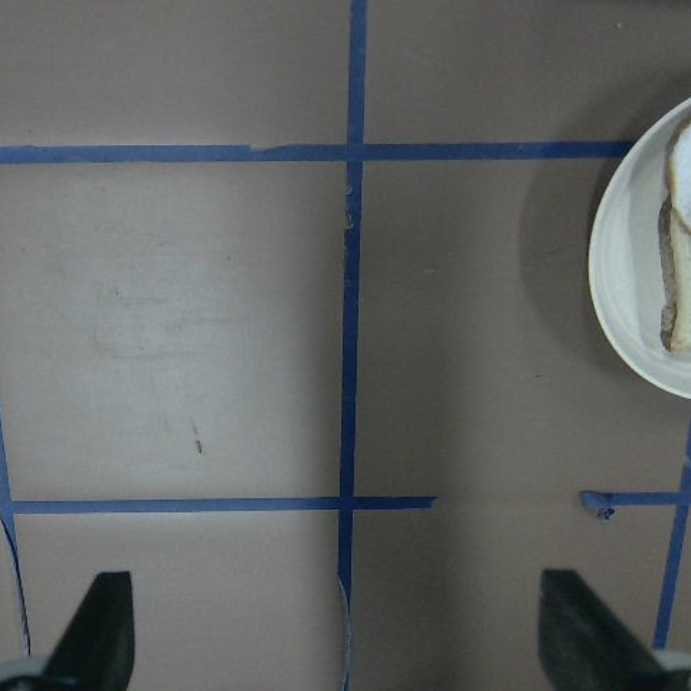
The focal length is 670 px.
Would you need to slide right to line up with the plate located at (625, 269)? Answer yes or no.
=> Yes.
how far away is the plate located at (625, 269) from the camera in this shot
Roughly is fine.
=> About 418 mm.
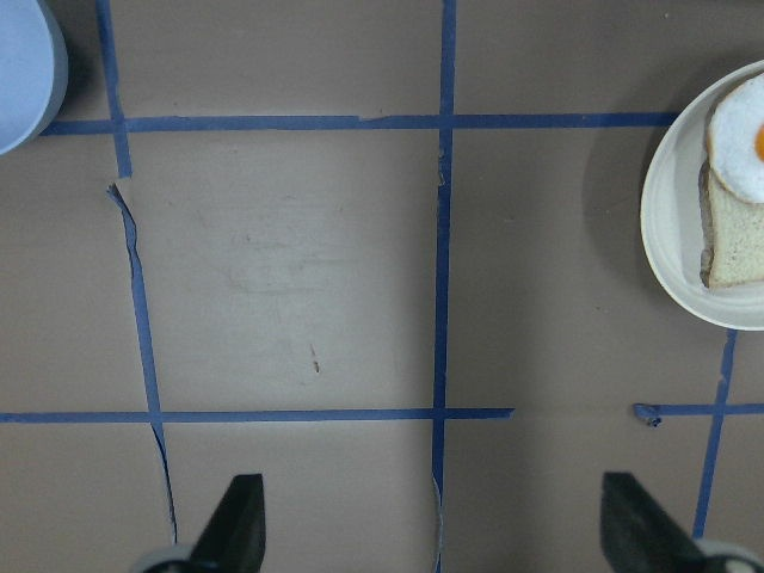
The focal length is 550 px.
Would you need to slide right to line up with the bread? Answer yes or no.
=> Yes.
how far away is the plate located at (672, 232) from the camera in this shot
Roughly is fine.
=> About 419 mm.
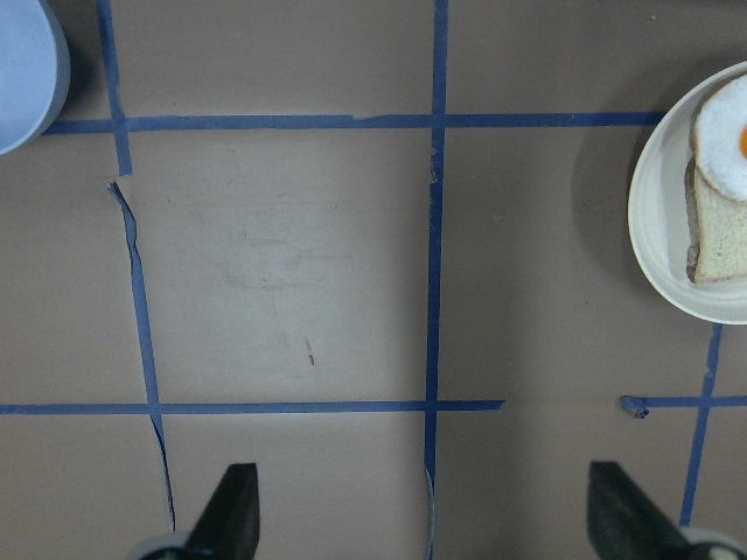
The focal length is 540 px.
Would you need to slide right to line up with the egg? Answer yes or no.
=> Yes.
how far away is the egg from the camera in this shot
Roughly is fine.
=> About 383 mm.
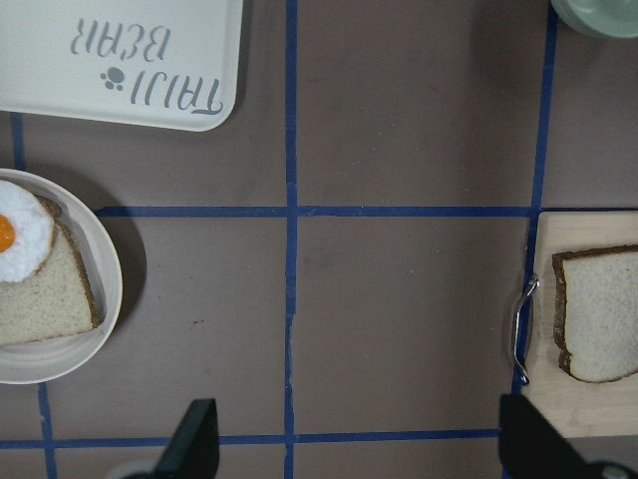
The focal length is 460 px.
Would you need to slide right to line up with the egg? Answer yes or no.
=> No.
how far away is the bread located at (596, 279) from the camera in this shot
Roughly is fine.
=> About 441 mm.
